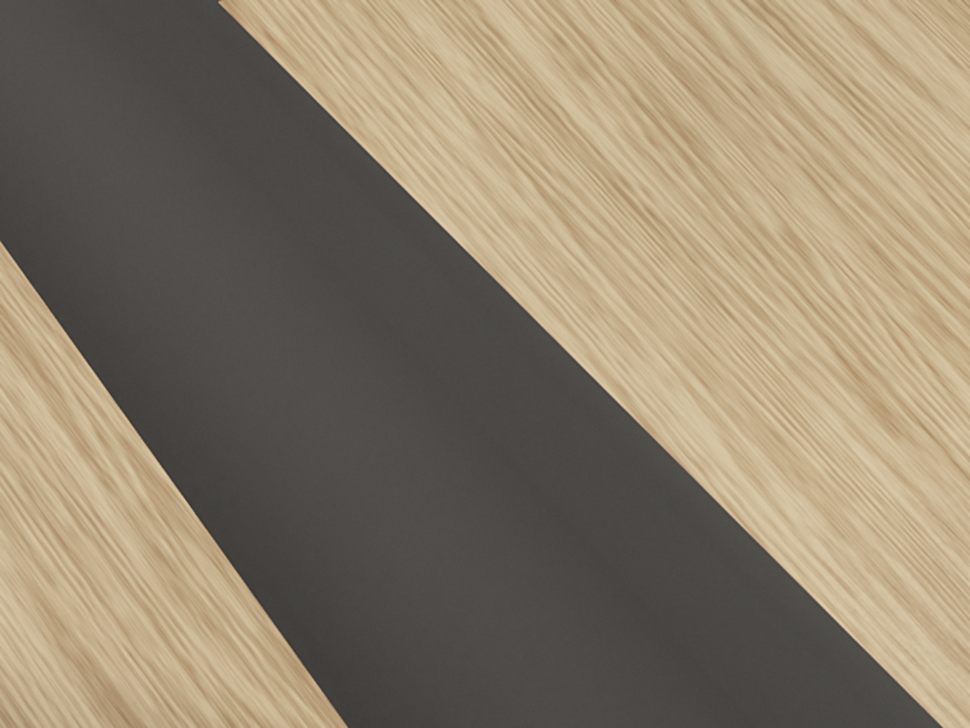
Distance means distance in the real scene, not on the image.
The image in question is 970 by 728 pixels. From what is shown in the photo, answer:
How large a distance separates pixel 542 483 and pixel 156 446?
6.5 cm

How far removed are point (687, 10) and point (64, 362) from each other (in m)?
0.249

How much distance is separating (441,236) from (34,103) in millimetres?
66

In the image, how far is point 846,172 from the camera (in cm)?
58.3

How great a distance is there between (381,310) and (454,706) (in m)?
0.051

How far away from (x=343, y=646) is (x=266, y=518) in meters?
0.020

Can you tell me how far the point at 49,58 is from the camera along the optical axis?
0.247m

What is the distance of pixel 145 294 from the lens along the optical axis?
0.728ft

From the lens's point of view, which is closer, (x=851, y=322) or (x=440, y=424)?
(x=440, y=424)

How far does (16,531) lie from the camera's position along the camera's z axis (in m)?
0.535

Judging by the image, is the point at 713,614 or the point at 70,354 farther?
the point at 70,354

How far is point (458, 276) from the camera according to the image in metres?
0.217

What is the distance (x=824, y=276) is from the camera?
0.569 metres

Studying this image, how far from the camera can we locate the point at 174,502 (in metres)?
0.538

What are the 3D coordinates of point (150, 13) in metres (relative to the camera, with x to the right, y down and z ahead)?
(-0.050, -0.052, 0.252)

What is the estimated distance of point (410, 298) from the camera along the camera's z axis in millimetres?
209

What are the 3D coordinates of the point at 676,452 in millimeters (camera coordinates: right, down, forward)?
(62, 28, 546)

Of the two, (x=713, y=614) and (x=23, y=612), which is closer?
(x=713, y=614)

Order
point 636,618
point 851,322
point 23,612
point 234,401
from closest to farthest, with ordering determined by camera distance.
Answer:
point 636,618, point 234,401, point 23,612, point 851,322

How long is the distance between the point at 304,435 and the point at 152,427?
1.33 inches

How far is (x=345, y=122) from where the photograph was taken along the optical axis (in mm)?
588

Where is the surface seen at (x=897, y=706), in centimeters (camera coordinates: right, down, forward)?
(4.2, 3.5, 17.4)

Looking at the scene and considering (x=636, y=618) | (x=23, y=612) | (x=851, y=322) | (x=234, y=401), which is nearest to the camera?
(x=636, y=618)
